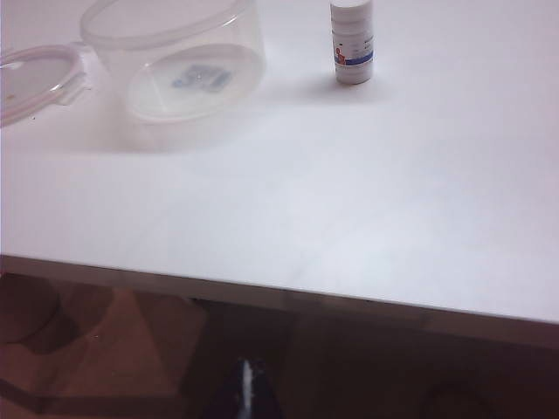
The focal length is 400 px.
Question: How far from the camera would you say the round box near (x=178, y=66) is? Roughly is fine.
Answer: 0.32 m

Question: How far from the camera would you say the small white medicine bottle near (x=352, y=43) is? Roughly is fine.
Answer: 0.32 m

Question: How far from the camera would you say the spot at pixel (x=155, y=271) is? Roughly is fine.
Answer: 0.24 m

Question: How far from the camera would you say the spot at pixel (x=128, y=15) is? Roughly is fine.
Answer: 0.38 m

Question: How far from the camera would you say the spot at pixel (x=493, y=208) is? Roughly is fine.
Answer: 0.23 m

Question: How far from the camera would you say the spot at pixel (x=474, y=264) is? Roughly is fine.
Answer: 0.21 m

